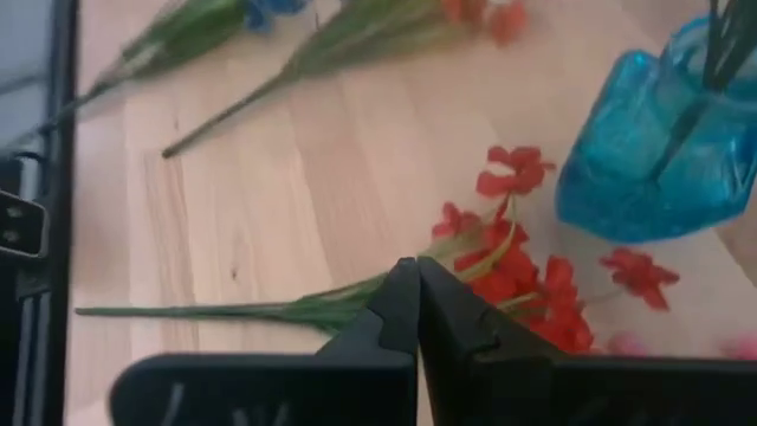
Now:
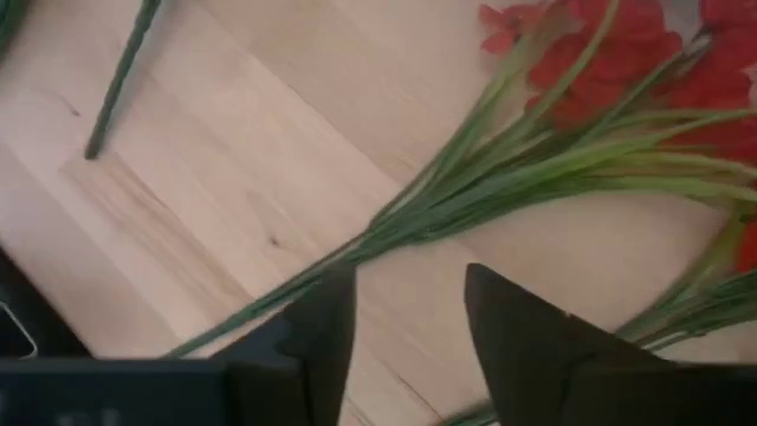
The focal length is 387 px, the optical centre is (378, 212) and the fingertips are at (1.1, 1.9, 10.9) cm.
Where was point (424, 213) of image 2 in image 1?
[334, 312]
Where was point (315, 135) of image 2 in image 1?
[303, 223]
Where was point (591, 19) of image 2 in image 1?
[495, 243]
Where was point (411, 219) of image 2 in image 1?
[323, 310]
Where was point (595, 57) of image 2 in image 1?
[491, 272]
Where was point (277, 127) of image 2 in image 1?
[284, 204]
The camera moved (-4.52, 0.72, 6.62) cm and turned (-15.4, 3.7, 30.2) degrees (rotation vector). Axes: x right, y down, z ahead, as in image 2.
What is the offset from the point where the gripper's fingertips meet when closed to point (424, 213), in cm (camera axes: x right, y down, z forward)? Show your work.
In image 1: (334, 312)
Lens distortion: small
Without the rotation = (334, 312) rotated by (15.4, -3.7, -30.2) degrees = (340, 225)
Disparity in x = 340 - 424 = -84 px
Pixels from centre = 340 - 378 = -38 px
Depth = (focal length * move right - pixels from centre * move ahead) / disparity = (387 * (-4.52) - (-38) * 6.62) / (-84) = (-1749.24 - (-251.56)) / (-84) = -1497.68 / (-84) = 17.8 cm
Right of the camera = (x - centre x) * depth / focal length = (424 - 378) * 17.8 / 387 = 2.1 cm
Down from the camera = (y - centre y) * depth / focal length = (213 - 212) * 17.8 / 387 = 0.0 cm
From the fingertips = (right, down, depth) - fingertips = (2.1, 0.0, 17.8) - (1.1, 1.9, 10.9) = (1.0, -1.9, 6.9) cm
Is that point where the fingertips would close? no
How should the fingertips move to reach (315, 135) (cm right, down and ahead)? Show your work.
In image 1: (303, 223)
Lens distortion: small
Without the rotation = (303, 223) rotated by (15.4, -3.7, -30.2) degrees = (265, 166)
Disparity in x = 265 - 315 = -50 px
Pixels from centre = 265 - 378 = -113 px
Depth = (focal length * move right - pixels from centre * move ahead) / disparity = (387 * (-4.52) - (-113) * 6.62) / (-50) = (-1749.24 - (-748.06)) / (-50) = -1001.18 / (-50) = 20.0 cm
Right of the camera = (x - centre x) * depth / focal length = (315 - 378) * 20.0 / 387 = -3.3 cm
Down from the camera = (y - centre y) * depth / focal length = (135 - 212) * 20.0 / 387 = -4.0 cm
From the fingertips = (right, down, depth) - fingertips = (-3.3, -4.0, 20.0) - (1.1, 1.9, 10.9) = (-4.4, -5.9, 9.1) cm
Is that point where the fingertips would close? no
